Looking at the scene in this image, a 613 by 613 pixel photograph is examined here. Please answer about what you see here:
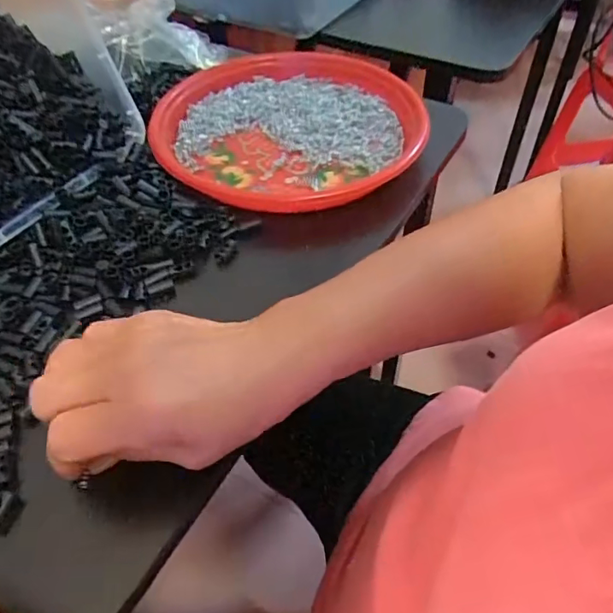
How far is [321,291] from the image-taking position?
0.312 m

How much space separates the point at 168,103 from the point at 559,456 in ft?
1.422

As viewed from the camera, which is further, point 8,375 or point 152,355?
point 8,375

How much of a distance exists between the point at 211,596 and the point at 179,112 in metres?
0.756

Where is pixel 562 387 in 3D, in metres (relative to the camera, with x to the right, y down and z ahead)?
(0.110, 0.035, 0.230)

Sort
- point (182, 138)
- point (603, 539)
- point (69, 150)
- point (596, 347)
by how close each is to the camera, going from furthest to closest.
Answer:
point (182, 138) → point (69, 150) → point (596, 347) → point (603, 539)

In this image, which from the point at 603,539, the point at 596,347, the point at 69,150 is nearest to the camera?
the point at 603,539

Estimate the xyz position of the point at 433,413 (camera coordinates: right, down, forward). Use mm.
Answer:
(117, 98, 489)

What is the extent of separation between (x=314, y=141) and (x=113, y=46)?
21.2 centimetres

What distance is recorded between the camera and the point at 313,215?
1.388 feet

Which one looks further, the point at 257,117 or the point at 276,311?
the point at 257,117

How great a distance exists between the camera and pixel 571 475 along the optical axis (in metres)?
0.204

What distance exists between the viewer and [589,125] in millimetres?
1405

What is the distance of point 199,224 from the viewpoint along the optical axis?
1.310 ft

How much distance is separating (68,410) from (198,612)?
75.9 cm

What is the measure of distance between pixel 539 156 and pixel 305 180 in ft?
4.132

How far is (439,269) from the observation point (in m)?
0.313

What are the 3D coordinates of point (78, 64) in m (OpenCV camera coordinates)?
(-0.176, -0.187, 0.412)

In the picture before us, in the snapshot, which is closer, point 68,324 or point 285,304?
point 285,304

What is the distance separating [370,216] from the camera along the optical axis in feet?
1.422

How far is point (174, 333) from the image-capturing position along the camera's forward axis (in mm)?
267

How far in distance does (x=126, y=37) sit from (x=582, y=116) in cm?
126.9

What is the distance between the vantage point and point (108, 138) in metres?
0.422
